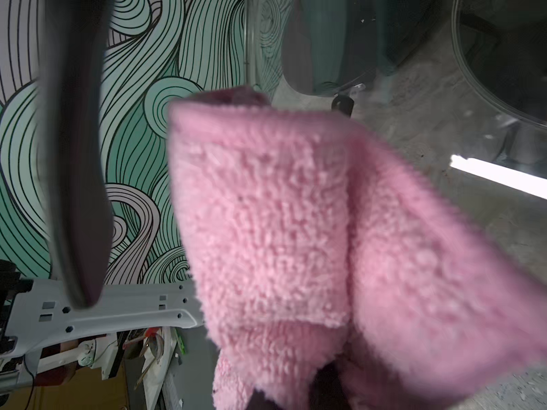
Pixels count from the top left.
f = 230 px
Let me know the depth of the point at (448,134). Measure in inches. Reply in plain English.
The point at (448,134) lies at roughly 11.4 inches from the camera.
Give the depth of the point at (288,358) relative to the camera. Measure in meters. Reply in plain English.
The camera is separated from the point at (288,358) by 0.060 meters.
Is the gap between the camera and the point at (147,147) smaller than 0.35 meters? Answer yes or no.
No
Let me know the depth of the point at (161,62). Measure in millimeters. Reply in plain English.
The point at (161,62) lies at roughly 506 millimeters from the camera.
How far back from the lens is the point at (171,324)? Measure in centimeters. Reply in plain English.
Looking through the camera, the point at (171,324) is about 33.3 centimeters away.
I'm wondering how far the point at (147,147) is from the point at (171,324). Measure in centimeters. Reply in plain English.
The distance separating the point at (171,324) and the point at (147,147) is roughly 38.0 centimeters.
